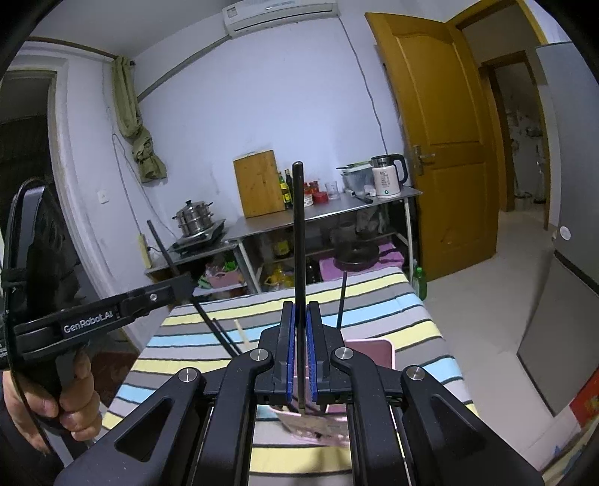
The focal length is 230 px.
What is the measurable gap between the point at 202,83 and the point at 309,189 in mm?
1201

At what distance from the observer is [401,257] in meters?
1.364

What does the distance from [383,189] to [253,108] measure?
1.077m

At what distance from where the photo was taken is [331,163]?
5.120 feet

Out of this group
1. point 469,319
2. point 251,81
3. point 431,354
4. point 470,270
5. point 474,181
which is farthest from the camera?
point 470,270

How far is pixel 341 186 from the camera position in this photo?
161.5cm

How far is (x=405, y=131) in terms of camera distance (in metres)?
1.154

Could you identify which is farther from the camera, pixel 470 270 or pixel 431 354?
pixel 470 270

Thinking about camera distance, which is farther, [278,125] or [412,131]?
[278,125]

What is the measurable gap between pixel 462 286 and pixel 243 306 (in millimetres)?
1506

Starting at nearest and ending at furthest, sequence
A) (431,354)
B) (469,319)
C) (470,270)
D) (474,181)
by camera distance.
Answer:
1. (431,354)
2. (469,319)
3. (474,181)
4. (470,270)

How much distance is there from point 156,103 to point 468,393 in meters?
2.281

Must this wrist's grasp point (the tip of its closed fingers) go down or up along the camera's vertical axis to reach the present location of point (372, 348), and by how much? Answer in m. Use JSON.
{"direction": "down", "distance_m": 0.085}

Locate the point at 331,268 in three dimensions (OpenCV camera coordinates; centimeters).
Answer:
(22.0, 11.6, 150.2)

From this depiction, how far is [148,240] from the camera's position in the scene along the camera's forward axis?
56.35 inches

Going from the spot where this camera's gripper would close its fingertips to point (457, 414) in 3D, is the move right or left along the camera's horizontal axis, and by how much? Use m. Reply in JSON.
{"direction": "right", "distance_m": 0.046}

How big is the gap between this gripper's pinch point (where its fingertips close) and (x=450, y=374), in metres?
0.331

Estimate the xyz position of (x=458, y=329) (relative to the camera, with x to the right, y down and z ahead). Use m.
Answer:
(0.941, 0.461, 1.047)

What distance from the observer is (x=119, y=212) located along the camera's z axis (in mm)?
1175

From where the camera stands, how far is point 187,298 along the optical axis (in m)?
0.171

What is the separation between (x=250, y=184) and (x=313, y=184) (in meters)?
0.446

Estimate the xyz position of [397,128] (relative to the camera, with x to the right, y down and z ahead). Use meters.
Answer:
(0.746, -0.917, 1.440)

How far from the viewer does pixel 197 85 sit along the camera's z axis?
131.1 cm

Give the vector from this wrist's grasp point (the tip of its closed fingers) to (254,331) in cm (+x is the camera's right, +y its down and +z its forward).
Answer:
(-10.7, 16.3, 40.6)

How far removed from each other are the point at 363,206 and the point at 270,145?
81.4 centimetres

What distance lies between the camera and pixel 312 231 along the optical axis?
1.617 m

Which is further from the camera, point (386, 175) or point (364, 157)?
point (364, 157)
